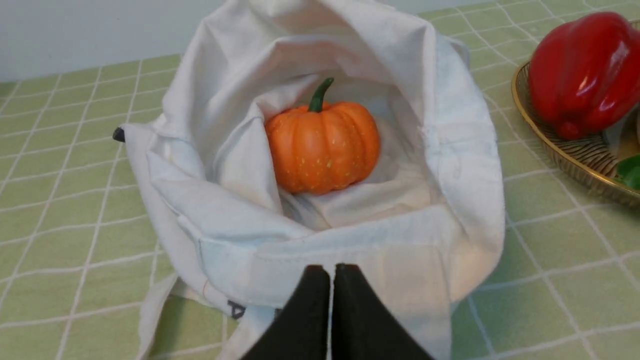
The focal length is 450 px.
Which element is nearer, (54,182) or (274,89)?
(274,89)

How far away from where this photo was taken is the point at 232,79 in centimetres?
29.6

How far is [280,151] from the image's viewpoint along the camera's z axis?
287mm

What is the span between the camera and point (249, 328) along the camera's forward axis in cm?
25.3

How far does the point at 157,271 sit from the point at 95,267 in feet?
0.145

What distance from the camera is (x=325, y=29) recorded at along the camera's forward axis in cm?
28.8

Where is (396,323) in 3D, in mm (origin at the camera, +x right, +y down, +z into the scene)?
(14, 26, 86)

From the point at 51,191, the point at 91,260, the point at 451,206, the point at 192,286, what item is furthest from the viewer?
the point at 51,191

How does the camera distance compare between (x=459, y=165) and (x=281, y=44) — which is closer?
(x=459, y=165)

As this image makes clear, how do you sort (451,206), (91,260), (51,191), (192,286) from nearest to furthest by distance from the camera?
(451,206) → (192,286) → (91,260) → (51,191)

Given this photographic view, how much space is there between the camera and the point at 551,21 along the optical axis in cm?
50.6

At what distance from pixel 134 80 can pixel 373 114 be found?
30.0cm

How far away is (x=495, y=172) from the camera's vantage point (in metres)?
0.210

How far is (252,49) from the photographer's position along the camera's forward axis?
30.8 centimetres

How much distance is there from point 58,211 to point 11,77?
0.882 ft

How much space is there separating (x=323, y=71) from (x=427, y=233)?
0.500 feet

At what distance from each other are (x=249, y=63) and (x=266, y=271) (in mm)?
156

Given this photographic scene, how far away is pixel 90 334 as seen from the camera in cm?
26.7

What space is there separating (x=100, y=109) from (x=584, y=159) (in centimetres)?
43.8

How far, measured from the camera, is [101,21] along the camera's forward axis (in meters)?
0.494

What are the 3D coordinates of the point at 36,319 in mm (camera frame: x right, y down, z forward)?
(-175, 82, 277)

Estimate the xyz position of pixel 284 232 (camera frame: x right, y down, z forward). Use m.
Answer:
(-0.017, 0.022, 0.207)

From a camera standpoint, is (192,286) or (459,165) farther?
(192,286)
